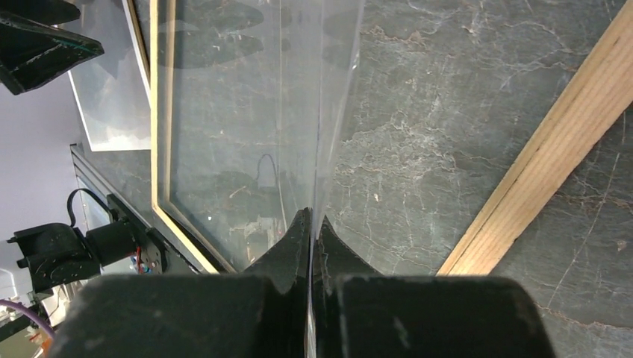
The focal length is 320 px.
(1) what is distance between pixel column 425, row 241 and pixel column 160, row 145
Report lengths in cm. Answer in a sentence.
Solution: The distance separating pixel column 425, row 241 and pixel column 160, row 145 is roughly 33.2cm.
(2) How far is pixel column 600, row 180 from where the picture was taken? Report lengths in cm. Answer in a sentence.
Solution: In this image, the depth of pixel column 600, row 180 is roughly 13.5cm.
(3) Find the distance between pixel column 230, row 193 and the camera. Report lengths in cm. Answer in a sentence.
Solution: Relative to the camera, pixel column 230, row 193 sits at a depth of 32.4cm.
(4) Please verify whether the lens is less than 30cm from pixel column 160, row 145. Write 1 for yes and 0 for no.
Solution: 0
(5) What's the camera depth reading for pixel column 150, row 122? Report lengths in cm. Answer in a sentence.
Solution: From where the picture was taken, pixel column 150, row 122 is about 39.1cm away.
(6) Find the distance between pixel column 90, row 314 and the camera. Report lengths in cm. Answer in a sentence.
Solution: Along the camera's viewing axis, pixel column 90, row 314 is 3.1cm out.
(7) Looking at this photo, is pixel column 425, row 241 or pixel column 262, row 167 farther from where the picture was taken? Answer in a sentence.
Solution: Of the two, pixel column 425, row 241 and pixel column 262, row 167, the farther is pixel column 262, row 167.
